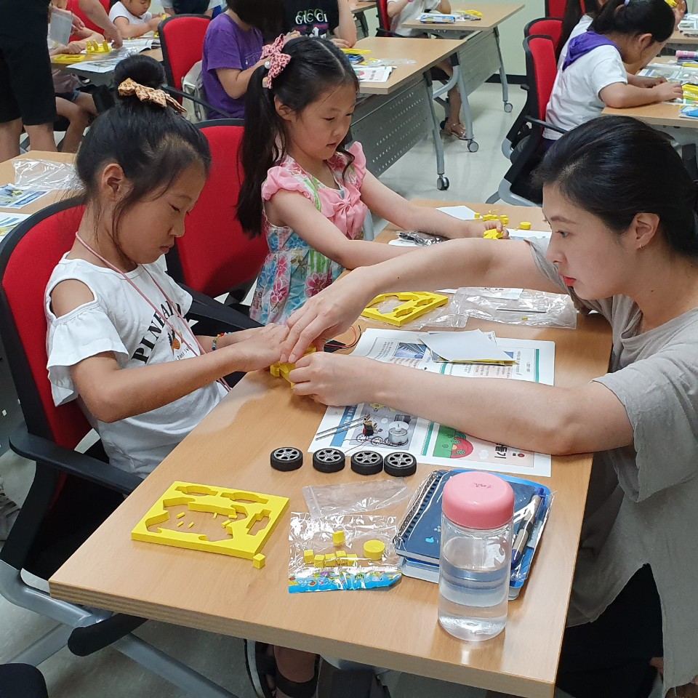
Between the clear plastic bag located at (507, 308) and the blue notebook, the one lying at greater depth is the clear plastic bag.
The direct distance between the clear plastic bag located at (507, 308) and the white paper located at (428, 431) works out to forty-five centimetres.
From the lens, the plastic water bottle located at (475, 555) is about one hundred twenty-one centimetres away.
